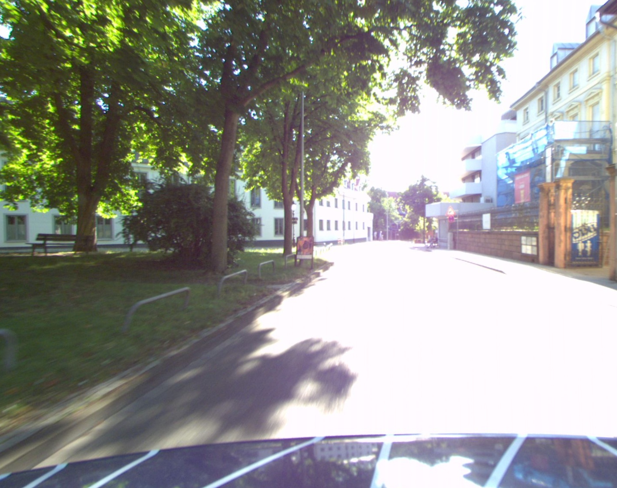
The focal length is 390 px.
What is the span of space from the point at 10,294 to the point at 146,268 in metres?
4.89

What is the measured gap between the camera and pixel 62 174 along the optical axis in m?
21.3

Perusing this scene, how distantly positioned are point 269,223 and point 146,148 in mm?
18430

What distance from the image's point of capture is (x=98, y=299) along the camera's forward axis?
29.3 feet

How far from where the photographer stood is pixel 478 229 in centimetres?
2501

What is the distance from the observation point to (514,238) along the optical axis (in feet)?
59.5

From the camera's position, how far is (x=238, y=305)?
864 cm

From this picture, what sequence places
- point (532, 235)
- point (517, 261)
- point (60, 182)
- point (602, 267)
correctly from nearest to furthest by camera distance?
point (602, 267), point (532, 235), point (517, 261), point (60, 182)

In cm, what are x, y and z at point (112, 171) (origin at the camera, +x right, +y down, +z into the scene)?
(-927, -364, 2203)

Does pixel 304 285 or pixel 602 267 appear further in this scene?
pixel 602 267

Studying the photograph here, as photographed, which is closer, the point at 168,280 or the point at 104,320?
the point at 104,320

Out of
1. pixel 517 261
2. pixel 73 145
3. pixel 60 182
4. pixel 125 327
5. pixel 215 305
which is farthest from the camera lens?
pixel 60 182

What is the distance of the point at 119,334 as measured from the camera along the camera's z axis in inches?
255

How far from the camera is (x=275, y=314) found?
339 inches

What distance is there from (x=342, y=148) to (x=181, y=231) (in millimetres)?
16326

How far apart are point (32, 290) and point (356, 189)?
2209 inches

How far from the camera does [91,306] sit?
8320 mm

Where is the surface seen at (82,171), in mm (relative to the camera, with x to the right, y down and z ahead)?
(-10505, -3577, 21920)

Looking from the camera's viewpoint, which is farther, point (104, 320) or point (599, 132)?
point (599, 132)

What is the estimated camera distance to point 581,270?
13.2 m

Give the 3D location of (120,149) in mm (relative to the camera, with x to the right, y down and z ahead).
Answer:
(-9282, -4917, 22856)

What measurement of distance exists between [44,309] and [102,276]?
3.99m

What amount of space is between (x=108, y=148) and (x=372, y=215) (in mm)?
50553
